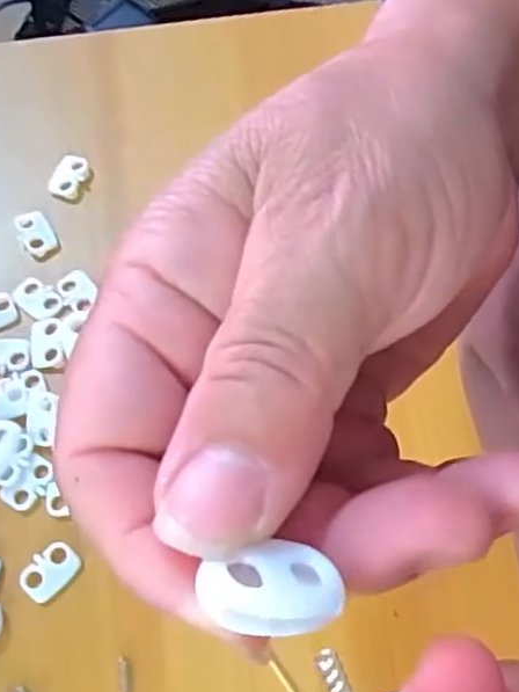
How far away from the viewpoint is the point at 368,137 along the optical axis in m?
0.122

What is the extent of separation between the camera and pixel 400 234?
115 millimetres

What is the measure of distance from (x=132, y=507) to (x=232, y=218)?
0.050 m

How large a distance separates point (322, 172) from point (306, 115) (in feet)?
0.043

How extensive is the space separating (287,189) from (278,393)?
0.034 meters

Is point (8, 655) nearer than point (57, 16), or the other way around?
point (8, 655)

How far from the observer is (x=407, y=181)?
0.384ft

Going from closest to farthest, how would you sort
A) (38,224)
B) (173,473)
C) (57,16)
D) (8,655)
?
(173,473)
(8,655)
(38,224)
(57,16)

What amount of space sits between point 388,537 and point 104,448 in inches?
1.84

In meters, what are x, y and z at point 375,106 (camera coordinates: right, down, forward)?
(0.020, -0.041, 0.127)

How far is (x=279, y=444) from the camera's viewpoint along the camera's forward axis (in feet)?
0.353

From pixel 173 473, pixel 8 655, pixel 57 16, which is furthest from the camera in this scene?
pixel 57 16

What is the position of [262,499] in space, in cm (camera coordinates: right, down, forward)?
(0.0, 2.2, 10.6)

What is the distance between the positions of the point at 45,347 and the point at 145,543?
16.6cm

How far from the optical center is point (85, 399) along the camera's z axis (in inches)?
4.60

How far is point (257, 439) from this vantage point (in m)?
0.107

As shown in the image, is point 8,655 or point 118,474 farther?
point 8,655

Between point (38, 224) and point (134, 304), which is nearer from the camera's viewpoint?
point (134, 304)

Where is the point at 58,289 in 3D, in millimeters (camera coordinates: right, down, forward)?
(-74, -21, 272)

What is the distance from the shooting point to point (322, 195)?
4.61 inches

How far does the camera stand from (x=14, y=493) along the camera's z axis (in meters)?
0.240

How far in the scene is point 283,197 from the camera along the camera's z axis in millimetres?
119

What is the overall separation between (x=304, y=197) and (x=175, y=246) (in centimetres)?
2.3
